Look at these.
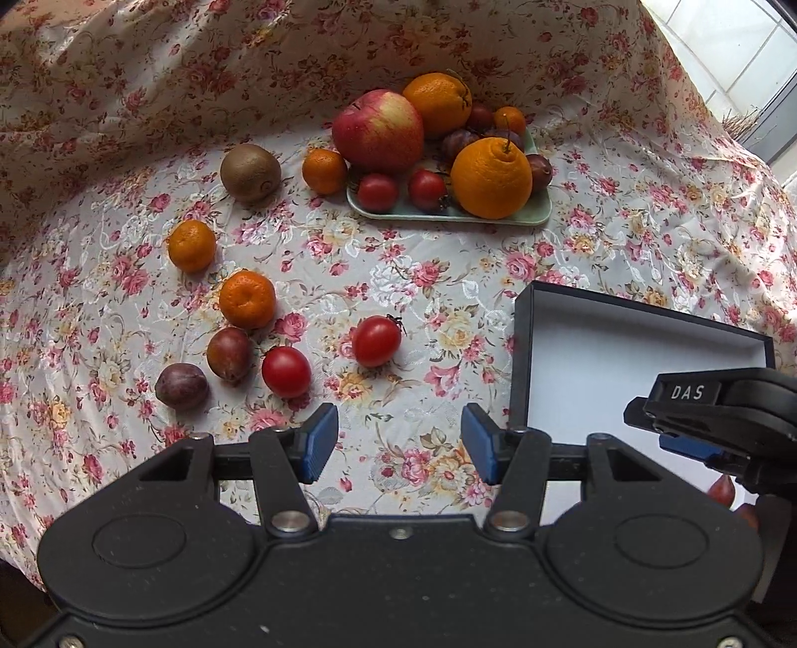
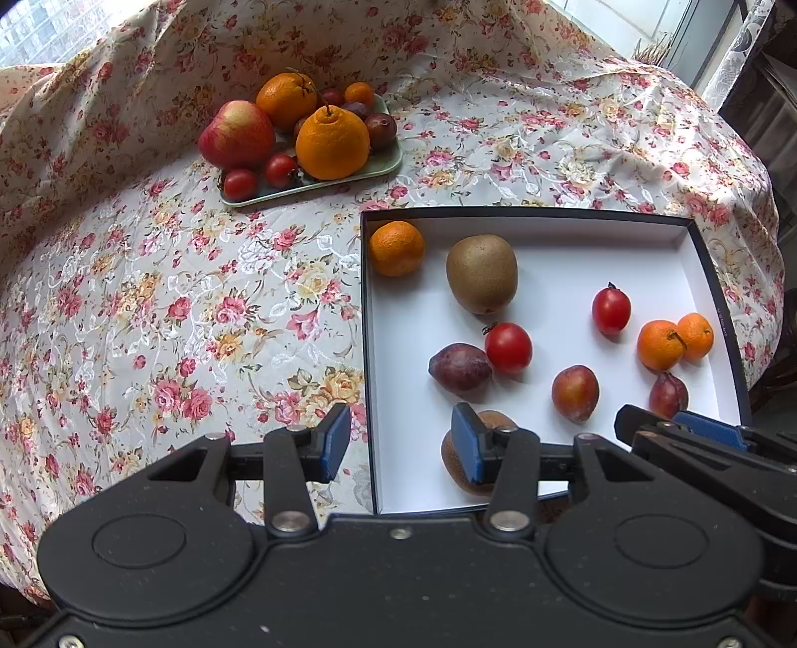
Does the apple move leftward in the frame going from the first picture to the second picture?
yes
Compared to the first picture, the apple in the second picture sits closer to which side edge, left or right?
left
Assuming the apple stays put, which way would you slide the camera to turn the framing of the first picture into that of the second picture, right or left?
right
